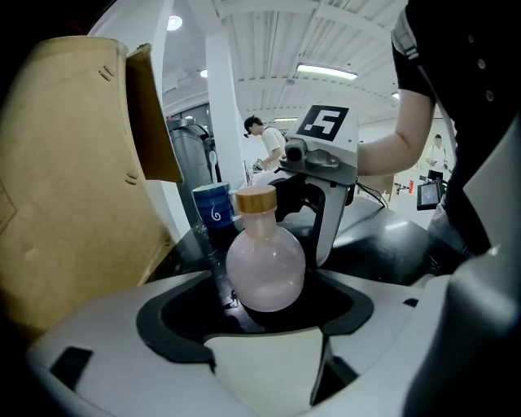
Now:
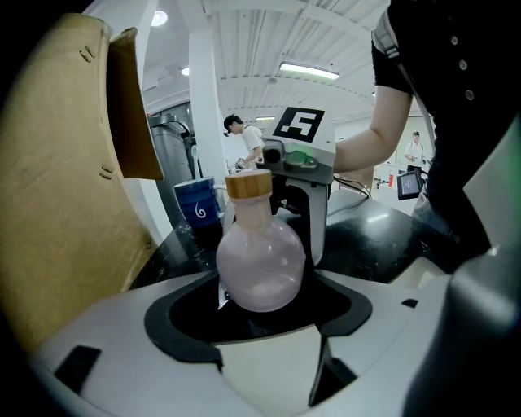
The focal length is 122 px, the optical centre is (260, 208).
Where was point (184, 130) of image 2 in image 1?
[203, 132]
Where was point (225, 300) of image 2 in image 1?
[232, 297]
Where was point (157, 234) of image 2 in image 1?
[176, 232]
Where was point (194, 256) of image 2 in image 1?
[208, 255]
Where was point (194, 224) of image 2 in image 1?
[210, 225]
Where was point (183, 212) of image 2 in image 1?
[200, 214]
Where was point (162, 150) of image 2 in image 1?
[182, 152]
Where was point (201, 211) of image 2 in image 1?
[216, 214]
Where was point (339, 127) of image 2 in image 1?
[361, 128]
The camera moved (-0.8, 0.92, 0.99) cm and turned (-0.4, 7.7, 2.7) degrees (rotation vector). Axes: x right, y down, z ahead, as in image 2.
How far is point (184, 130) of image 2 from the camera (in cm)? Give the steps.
Same point in image 1: (203, 132)
Lens distortion: too large to triangulate
Estimated depth ≈ 77.7 cm
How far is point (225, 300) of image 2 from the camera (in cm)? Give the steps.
Same point in image 1: (232, 297)
Lens distortion: too large to triangulate
Estimated depth ≈ 10.4 cm
